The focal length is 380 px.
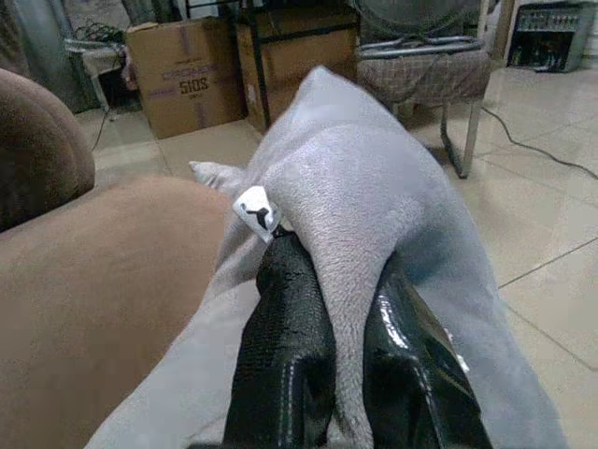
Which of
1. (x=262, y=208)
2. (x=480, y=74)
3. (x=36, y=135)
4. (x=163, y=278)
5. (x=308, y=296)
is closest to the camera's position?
(x=308, y=296)

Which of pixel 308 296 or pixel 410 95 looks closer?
pixel 308 296

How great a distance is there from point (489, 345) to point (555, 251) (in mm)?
1097

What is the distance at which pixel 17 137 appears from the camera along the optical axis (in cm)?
63.6

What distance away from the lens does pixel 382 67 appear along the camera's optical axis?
1175mm

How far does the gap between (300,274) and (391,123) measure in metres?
0.131

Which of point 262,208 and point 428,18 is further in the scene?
point 428,18

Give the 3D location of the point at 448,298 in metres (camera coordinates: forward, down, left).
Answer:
(0.106, 0.020, -0.041)

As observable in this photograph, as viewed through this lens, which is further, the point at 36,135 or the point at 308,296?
the point at 36,135

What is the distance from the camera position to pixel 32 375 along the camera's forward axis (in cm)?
34.9

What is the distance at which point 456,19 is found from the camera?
1248mm

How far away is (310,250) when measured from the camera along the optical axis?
2.71 inches

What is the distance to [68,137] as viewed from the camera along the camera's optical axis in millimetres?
700

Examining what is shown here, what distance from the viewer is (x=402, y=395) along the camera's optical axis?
56 millimetres

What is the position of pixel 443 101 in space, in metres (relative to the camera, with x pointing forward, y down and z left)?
(1.194, -0.388, -0.448)

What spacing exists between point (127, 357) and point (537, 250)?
1029mm

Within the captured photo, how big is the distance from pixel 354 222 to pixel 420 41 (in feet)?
4.884

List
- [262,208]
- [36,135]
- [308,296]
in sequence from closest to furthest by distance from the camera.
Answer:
[308,296] < [262,208] < [36,135]

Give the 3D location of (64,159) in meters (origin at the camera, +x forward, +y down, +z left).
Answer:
(0.691, -0.120, 0.424)

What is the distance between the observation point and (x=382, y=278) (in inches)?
2.60

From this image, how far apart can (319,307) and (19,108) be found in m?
0.768

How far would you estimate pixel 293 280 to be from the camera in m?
0.065

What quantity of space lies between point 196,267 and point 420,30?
3.943 ft
